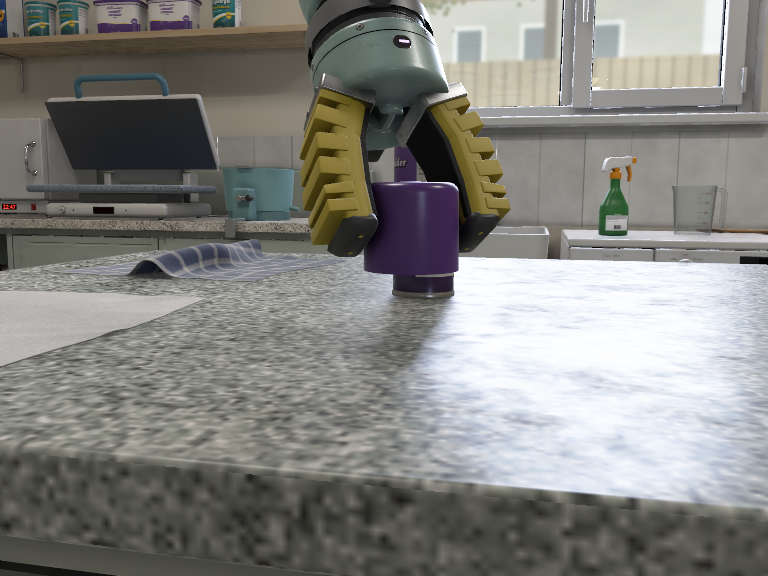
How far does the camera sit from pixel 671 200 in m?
2.373

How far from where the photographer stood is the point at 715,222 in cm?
235.2

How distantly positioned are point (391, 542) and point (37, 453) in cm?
10.8

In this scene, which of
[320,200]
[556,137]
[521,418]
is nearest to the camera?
[521,418]

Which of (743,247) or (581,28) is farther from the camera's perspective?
(581,28)

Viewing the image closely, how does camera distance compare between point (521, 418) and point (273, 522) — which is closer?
point (273, 522)

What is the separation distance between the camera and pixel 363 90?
348 millimetres

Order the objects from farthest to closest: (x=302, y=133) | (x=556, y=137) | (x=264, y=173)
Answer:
(x=302, y=133)
(x=556, y=137)
(x=264, y=173)

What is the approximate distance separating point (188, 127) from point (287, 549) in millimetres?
2330

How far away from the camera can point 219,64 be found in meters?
2.650

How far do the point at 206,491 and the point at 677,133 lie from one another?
244.4 centimetres

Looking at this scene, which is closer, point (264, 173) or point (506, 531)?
point (506, 531)

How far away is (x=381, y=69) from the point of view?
1.115 ft

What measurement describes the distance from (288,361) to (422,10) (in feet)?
0.647

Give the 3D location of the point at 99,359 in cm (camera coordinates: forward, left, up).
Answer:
(32.0, 12.9, -3.2)

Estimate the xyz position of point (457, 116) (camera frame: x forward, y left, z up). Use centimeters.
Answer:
(36.3, -3.8, 8.8)

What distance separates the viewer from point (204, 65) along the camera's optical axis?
104.83 inches

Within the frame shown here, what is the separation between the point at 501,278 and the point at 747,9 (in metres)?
2.176

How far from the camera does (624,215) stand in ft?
6.614

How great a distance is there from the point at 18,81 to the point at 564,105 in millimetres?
2136

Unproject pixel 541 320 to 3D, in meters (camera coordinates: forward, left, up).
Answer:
(0.431, -0.096, -0.020)

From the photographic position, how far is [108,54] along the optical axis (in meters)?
2.730

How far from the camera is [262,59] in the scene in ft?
8.572
